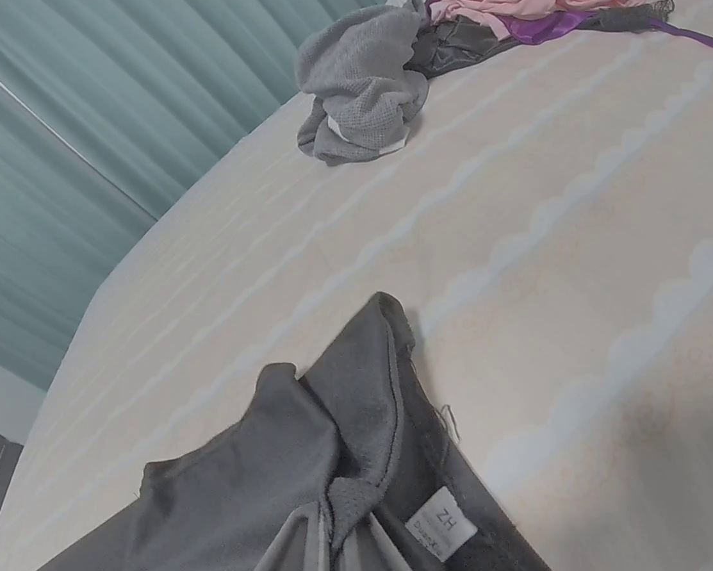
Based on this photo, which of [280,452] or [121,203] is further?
[121,203]

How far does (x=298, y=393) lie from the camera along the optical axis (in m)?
0.145

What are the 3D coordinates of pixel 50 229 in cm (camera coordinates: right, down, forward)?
(-151.8, -34.6, 127.4)

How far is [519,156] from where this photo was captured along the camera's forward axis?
0.672 feet

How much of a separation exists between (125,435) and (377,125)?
0.377 m

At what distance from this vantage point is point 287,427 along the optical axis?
14.2cm

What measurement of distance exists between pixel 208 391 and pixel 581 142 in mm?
305

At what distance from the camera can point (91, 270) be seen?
146.8 centimetres

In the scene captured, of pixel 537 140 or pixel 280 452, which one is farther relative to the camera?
pixel 537 140

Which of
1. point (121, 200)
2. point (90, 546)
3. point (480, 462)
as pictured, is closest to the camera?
point (480, 462)

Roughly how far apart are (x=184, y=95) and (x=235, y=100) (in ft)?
0.718

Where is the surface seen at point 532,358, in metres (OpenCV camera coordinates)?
(0.070, 0.027, 0.121)

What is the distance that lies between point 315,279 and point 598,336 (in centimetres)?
17.7

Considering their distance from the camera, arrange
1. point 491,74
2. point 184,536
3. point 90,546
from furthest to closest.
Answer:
point 491,74
point 90,546
point 184,536

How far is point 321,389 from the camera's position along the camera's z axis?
0.144 metres

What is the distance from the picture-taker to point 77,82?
1007mm

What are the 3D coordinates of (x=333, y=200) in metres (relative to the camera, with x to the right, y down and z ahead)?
(-0.021, -0.080, 0.309)

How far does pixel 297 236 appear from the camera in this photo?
302 mm

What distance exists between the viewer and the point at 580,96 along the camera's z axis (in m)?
0.211

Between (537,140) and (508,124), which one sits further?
(508,124)

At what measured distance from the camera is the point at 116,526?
163 mm

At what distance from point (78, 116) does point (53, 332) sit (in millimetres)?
1319

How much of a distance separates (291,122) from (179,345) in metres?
0.590
